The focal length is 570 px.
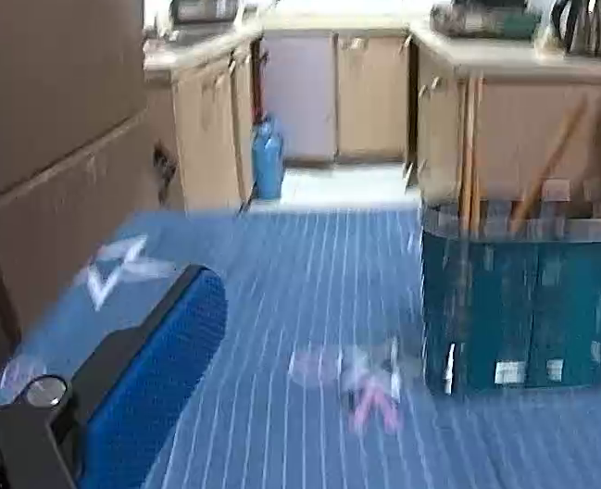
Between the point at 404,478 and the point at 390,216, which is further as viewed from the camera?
the point at 390,216

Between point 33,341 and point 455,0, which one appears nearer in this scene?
point 33,341

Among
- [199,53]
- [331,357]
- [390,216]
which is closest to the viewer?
[331,357]

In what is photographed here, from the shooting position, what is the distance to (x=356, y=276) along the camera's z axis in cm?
58.1

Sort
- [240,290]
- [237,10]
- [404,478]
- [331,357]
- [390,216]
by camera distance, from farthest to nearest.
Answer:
[237,10]
[390,216]
[240,290]
[331,357]
[404,478]

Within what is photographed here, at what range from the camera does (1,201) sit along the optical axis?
0.72 m

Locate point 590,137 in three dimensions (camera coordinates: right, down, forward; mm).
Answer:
(845, -297, 1492)

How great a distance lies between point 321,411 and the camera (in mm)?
406

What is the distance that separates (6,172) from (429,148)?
175.4 centimetres

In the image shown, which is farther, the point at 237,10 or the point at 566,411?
the point at 237,10

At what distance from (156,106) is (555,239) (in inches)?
56.71

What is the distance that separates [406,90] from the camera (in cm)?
283.4

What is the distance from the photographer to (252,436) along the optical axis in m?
0.39

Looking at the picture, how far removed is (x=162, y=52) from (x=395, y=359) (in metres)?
1.61

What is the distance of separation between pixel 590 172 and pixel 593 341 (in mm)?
1390

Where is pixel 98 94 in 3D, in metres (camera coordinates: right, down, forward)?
(-0.375, -0.243, 0.962)

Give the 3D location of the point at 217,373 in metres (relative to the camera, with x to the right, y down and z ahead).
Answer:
(-0.071, 0.105, 0.452)

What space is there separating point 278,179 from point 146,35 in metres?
0.93

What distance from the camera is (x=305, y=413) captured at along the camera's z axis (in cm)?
40.6

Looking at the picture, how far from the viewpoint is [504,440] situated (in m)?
0.35

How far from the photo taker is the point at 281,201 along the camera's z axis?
107.75 inches

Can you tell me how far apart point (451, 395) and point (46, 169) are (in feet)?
2.27

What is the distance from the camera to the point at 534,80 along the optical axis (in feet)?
4.70
